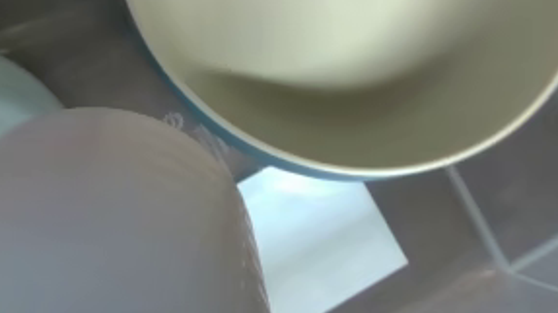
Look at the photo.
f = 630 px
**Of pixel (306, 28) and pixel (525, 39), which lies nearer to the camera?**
pixel (525, 39)

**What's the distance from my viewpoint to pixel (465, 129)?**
220 millimetres

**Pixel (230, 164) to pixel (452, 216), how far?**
107 millimetres

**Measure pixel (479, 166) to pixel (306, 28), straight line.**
108 millimetres

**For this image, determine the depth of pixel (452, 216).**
300 millimetres

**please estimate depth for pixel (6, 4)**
285 millimetres

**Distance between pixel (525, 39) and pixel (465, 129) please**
44 millimetres

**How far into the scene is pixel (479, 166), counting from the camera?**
305 millimetres

